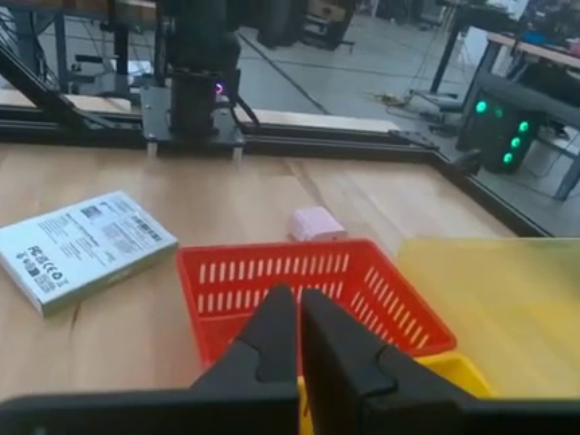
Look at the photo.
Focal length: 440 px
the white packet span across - 11.7 cm.
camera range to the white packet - 33.1 cm.
